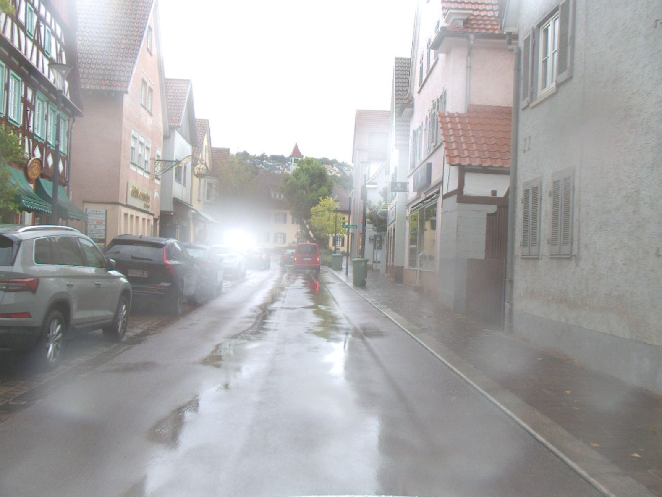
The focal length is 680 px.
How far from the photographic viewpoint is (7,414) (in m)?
7.13

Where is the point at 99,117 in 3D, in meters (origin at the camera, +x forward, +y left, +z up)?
(28.55, 9.79, 5.26)

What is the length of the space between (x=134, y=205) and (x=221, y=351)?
2257 cm

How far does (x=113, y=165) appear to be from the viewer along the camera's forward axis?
28624 mm

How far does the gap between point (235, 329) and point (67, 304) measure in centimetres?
497

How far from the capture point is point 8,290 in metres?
7.31

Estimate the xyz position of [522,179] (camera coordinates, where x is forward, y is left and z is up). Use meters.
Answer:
(12.28, -3.46, 1.20)

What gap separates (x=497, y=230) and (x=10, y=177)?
12.2 metres

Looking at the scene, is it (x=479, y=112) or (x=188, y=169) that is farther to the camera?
(x=188, y=169)

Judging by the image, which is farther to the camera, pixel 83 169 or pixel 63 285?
pixel 83 169

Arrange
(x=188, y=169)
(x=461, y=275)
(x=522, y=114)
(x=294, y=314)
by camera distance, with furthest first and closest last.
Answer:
(x=188, y=169) > (x=461, y=275) > (x=294, y=314) > (x=522, y=114)

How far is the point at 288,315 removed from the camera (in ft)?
50.9

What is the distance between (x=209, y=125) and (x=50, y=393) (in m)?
45.1

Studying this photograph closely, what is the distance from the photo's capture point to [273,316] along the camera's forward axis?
1519 centimetres

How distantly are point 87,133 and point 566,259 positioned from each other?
23513 mm

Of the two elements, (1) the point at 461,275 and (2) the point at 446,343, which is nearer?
(2) the point at 446,343

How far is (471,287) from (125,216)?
1809cm

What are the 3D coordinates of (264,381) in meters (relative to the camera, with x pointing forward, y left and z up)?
(7.87, 0.77, -1.47)

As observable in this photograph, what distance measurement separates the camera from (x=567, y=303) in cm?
1001

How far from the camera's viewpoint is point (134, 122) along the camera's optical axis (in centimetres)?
3056

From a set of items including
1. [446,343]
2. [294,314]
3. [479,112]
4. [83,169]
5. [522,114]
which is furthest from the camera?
[83,169]

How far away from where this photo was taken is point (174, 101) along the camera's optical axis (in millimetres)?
40202

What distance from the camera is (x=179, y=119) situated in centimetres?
3894
